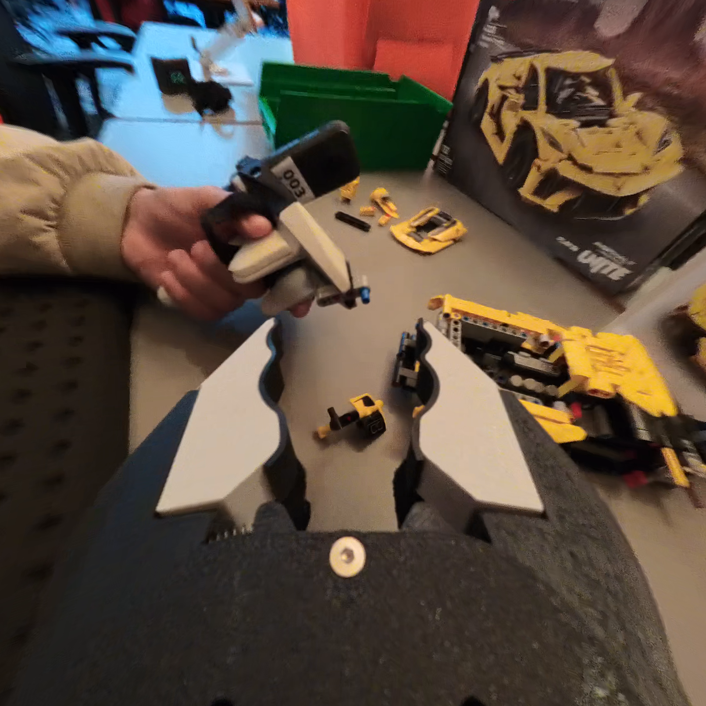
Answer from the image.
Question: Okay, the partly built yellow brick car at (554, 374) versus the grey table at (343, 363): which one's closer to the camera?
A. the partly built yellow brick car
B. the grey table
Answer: A

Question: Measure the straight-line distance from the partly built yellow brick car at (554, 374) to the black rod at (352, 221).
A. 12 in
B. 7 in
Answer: A

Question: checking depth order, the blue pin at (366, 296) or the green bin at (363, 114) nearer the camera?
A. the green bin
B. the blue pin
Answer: B

